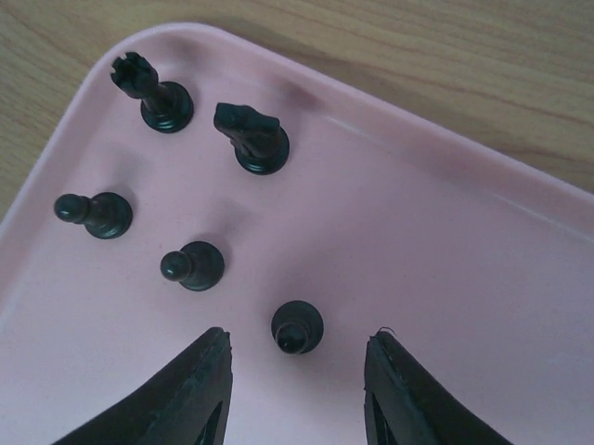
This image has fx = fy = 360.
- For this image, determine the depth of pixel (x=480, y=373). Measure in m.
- 0.107 meters or so.
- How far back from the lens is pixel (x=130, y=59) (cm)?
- The camera is 10.0 centimeters from pixel (x=130, y=59).
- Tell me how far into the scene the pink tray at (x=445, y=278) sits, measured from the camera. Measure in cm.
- 11.1 centimeters, roughly.
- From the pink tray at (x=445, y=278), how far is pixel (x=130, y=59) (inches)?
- approx 4.4 inches
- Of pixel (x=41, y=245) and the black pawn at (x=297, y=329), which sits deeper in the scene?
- pixel (x=41, y=245)
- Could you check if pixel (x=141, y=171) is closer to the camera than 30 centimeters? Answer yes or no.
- yes
